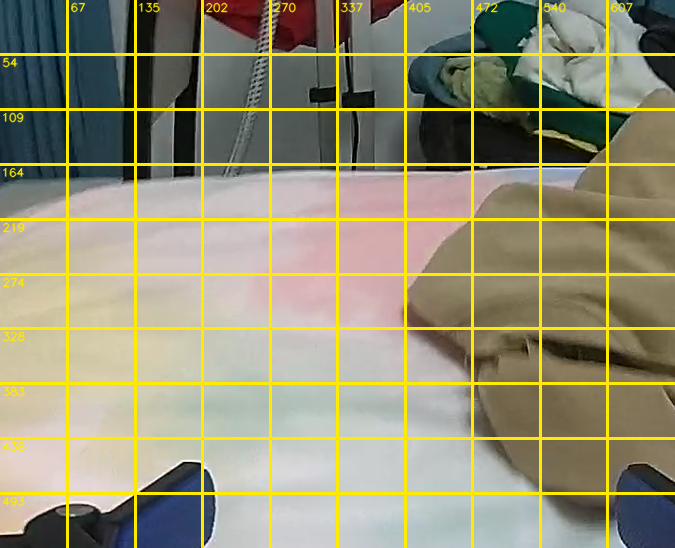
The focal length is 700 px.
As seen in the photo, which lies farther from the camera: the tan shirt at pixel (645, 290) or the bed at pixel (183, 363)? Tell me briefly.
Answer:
Probably the bed.
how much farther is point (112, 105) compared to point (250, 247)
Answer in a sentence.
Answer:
Point (112, 105) is farther by 1275 mm.
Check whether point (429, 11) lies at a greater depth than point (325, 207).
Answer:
Yes.
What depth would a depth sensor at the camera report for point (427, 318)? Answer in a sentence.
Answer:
Point (427, 318) sits about 392 mm away.
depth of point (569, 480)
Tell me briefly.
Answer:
Roughly 285 mm from the viewpoint.
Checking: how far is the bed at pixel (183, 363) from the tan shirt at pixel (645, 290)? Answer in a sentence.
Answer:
The distance is about 243 mm.
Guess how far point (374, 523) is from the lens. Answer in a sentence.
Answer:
That's 277 mm.
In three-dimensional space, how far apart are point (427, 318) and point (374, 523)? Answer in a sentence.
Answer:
They're about 143 mm apart.
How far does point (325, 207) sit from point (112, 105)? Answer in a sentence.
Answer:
The distance is about 1413 mm.
